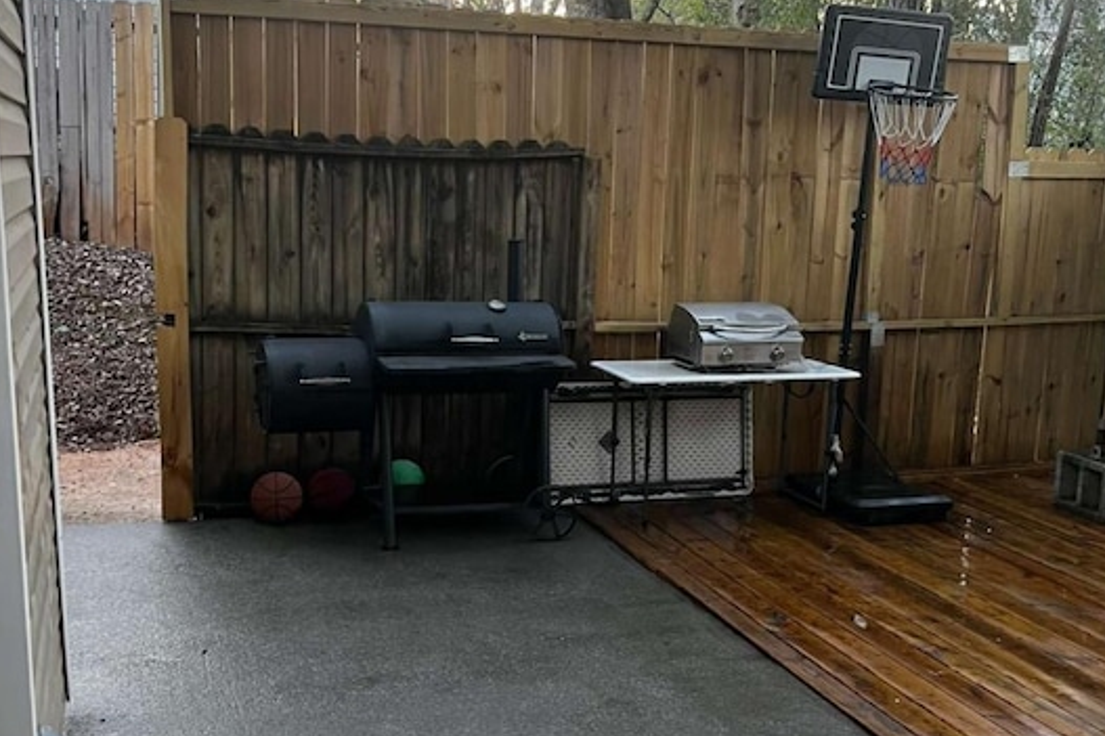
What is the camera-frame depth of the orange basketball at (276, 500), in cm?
519.9
